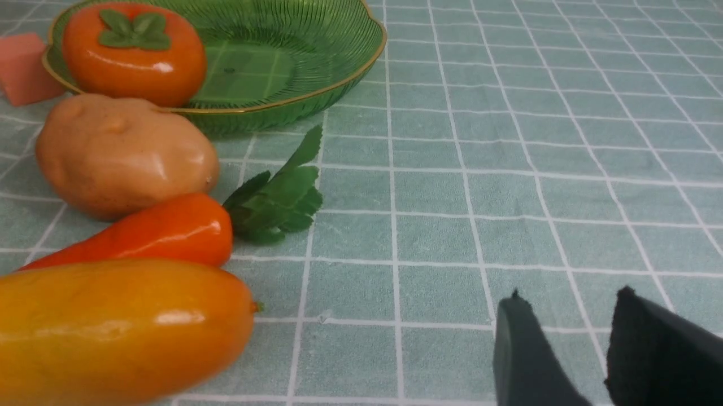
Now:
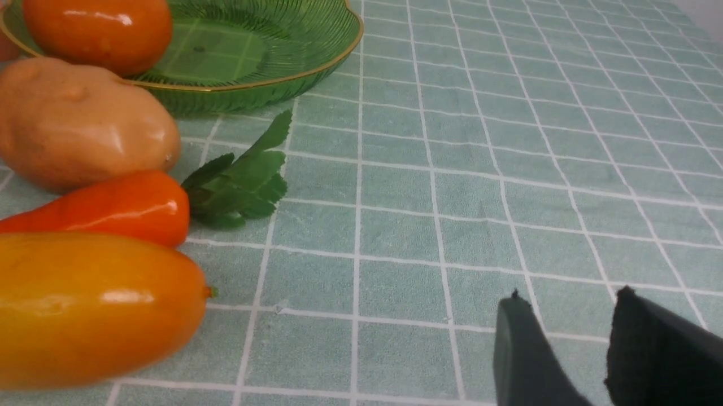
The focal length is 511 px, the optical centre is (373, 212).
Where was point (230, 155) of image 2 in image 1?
[266, 173]
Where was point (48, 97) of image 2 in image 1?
[93, 132]
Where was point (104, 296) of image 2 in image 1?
[158, 319]
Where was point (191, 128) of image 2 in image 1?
[228, 149]
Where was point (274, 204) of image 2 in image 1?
[311, 216]
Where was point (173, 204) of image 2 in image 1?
[216, 224]
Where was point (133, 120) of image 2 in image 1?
[173, 147]
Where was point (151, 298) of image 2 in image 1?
[202, 317]
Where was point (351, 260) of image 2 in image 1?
[390, 267]
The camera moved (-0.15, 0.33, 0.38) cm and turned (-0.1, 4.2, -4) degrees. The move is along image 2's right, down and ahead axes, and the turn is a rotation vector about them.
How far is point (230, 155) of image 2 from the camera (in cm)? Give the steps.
In image 1: (266, 173)
Lens distortion: small
Corrected for the turn = (266, 173) rotated by (0.1, -4.2, 4) degrees = (229, 163)
Parallax in y = 163 - 155 = 8 px, too small to triangulate
Depth ≈ 26.9 cm
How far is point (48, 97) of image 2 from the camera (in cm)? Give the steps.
In image 1: (93, 132)
Lens distortion: small
Corrected for the turn = (93, 132) rotated by (0.1, -4.2, 4) degrees = (49, 106)
Parallax in y = 106 - 97 = 9 px, too small to triangulate
Depth ≈ 25.1 cm
